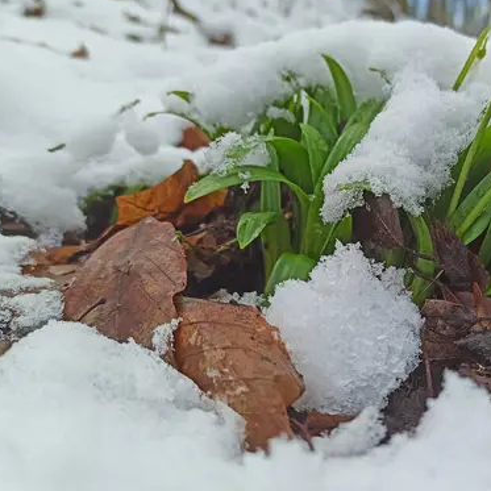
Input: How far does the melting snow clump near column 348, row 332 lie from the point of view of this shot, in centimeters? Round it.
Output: 24 centimeters
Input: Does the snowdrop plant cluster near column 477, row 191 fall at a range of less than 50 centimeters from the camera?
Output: Yes
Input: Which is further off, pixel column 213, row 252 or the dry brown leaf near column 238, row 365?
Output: Pixel column 213, row 252
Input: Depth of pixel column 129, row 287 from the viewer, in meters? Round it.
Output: 0.25 meters
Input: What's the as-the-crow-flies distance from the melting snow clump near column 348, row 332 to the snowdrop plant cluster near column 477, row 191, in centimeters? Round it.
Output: 6 centimeters
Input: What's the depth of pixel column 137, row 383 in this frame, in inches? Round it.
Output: 9 inches
